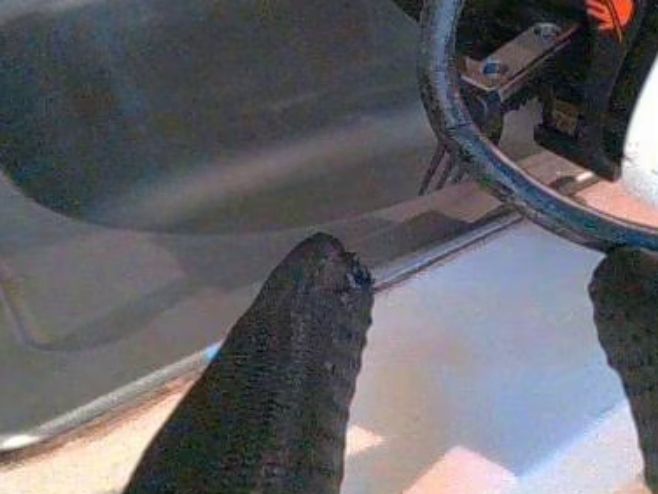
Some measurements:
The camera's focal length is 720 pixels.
[INFO] the point at (503, 452) observed depth: 14.1 cm
[INFO] the point at (359, 293) observed depth: 10.4 cm
[INFO] the point at (385, 465) observed depth: 14.2 cm
[INFO] the point at (32, 70) observed depth: 45.2 cm
[INFO] the point at (119, 146) observed depth: 51.2 cm
[INFO] the point at (284, 428) observed depth: 6.8 cm
[INFO] point-to-point distance the point at (503, 452)–the point at (32, 70): 40.6 cm
[INFO] depth at the point at (282, 366): 7.4 cm
